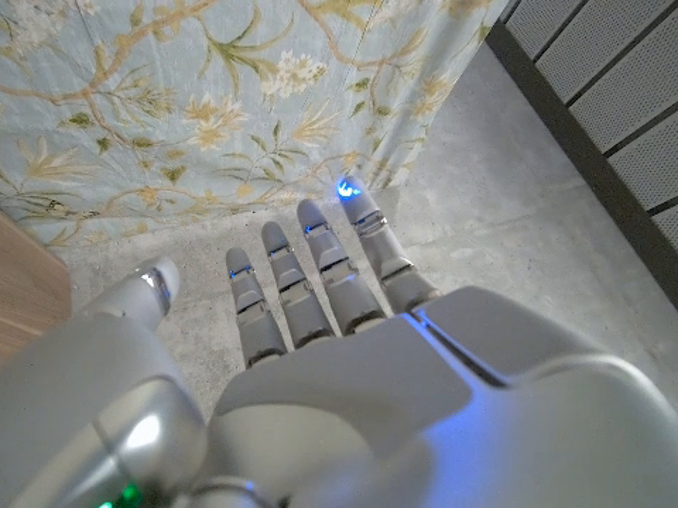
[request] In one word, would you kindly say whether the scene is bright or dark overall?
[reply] Bright
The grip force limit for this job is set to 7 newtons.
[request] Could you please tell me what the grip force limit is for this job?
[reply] 7 newtons
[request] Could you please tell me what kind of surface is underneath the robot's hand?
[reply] A grey floor
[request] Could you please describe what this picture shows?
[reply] A silvery-grey robotic hand with blue lights reaches over a grey floor towards a hanging fabric with a floral pattern.
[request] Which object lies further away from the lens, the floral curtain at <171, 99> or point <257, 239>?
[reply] Point <257, 239>.
